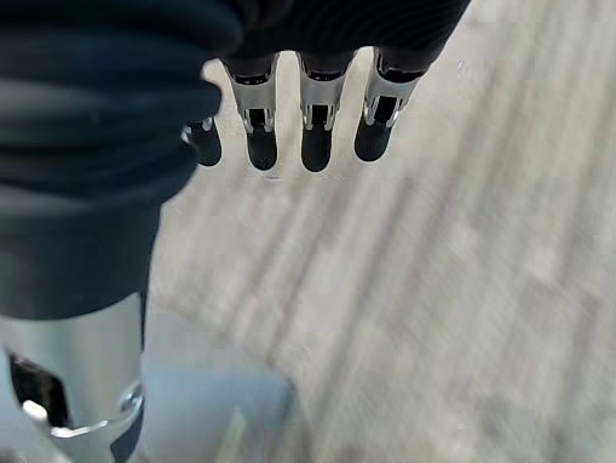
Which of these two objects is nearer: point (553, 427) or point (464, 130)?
point (553, 427)

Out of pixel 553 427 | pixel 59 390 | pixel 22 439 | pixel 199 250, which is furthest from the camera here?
pixel 199 250

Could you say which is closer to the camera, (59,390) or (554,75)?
(59,390)

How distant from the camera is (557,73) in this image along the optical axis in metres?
0.620

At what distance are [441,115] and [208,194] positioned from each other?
488 mm

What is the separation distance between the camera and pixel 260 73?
11.0cm

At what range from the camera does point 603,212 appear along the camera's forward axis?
52.4cm

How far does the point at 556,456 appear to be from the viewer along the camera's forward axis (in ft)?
1.464

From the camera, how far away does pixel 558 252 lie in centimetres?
52.6

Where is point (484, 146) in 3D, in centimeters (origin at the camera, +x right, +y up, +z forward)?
(27.4, 13.1, 62.3)

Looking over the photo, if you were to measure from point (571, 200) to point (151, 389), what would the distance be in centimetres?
56.8

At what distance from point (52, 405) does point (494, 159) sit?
2.141ft

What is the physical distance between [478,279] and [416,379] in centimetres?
16.6

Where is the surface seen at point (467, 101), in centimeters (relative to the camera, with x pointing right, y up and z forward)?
(26.2, 21.3, 66.4)

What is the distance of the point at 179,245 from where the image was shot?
824mm

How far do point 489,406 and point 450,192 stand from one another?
1.019 ft

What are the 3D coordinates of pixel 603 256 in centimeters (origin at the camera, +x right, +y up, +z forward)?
(37.2, -3.3, 50.5)

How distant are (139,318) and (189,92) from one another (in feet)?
0.126

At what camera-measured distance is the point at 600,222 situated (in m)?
0.521

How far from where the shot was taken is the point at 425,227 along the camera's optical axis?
2.006ft

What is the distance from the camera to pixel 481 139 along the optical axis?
62.9cm

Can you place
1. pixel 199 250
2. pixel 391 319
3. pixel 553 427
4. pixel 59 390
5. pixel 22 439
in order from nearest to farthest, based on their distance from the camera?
pixel 59 390, pixel 22 439, pixel 553 427, pixel 391 319, pixel 199 250

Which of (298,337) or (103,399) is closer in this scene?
(103,399)
